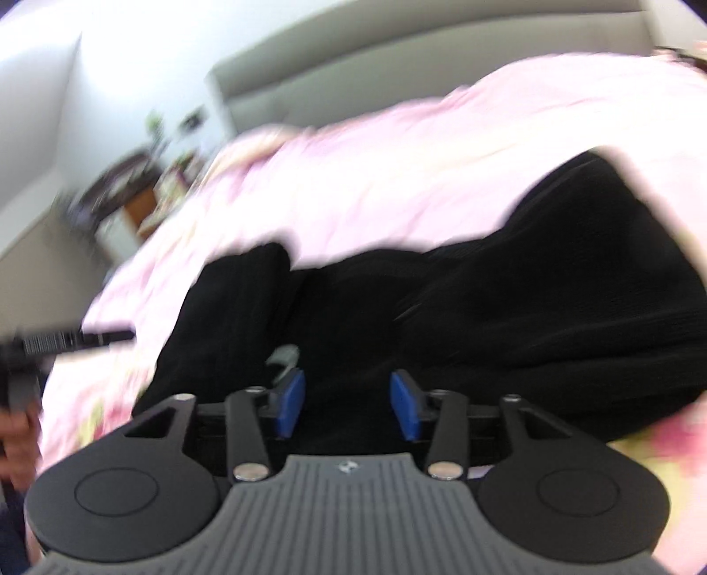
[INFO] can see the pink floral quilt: yes
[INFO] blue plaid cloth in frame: no
